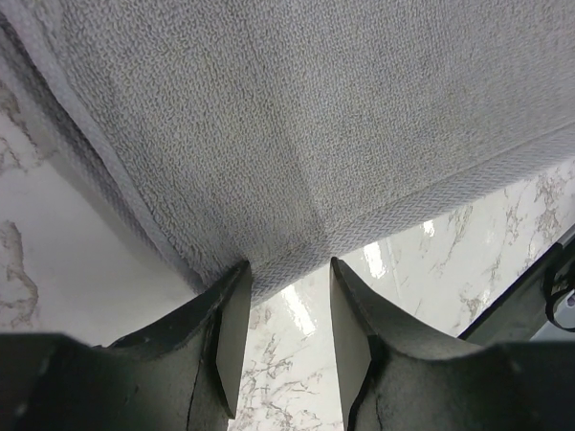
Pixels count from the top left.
* **the spot at column 557, row 112 observed depth:** 20 centimetres
* **the spot at column 104, row 127 observed depth:** 10 centimetres
* **the spot at column 395, row 335 observed depth:** 8 centimetres
* **the spot at column 153, row 312 observed depth:** 14 centimetres
* **the spot at column 463, row 104 observed depth:** 17 centimetres
* **the spot at column 563, row 298 observed depth:** 38 centimetres
